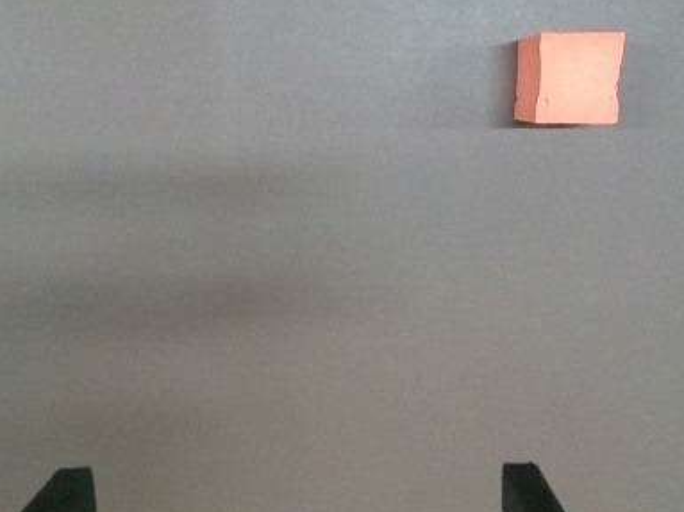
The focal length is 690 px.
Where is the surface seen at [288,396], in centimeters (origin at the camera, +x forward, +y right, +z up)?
(59.5, -4.5, -11.9)

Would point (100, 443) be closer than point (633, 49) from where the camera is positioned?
No

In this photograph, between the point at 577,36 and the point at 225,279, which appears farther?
the point at 225,279

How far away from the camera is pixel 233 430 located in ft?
1.98

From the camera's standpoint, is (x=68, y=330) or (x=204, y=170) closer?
(x=204, y=170)

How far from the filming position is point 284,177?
547 millimetres

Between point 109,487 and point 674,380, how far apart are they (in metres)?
0.50

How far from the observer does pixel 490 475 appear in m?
0.61

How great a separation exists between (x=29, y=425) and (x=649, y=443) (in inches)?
21.13

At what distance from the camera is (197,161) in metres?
0.54

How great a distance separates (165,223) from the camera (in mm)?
557

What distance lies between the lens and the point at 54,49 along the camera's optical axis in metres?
0.52

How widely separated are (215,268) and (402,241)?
15.4 centimetres

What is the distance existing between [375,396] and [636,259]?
24.4 cm

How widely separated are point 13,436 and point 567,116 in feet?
1.73

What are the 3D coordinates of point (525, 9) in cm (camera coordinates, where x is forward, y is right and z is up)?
(51.3, 13.9, 18.7)

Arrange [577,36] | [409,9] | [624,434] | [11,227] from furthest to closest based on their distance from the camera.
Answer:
[624,434] → [11,227] → [409,9] → [577,36]

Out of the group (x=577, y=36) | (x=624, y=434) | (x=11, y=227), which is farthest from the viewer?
(x=624, y=434)

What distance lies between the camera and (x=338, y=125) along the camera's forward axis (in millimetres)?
536

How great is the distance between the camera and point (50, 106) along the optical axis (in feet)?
1.75

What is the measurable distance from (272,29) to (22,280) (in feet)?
0.95

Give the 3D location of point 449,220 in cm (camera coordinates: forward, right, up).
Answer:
(55.5, 8.6, 2.9)

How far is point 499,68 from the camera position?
52.5cm
